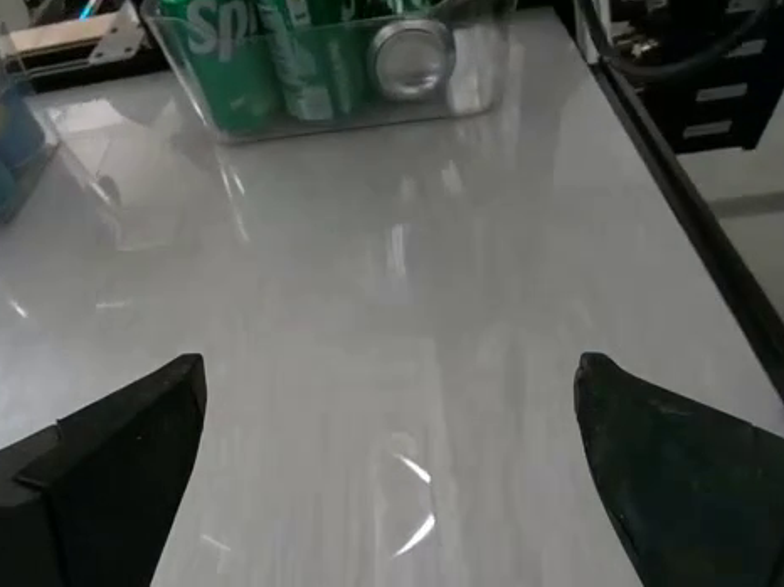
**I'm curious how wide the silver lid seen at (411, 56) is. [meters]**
About 0.057 metres, judging by the image.

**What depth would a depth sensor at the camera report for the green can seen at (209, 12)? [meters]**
Somewhere near 0.350 metres.

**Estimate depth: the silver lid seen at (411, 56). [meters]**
The silver lid seen at (411, 56) sits about 0.363 metres away.

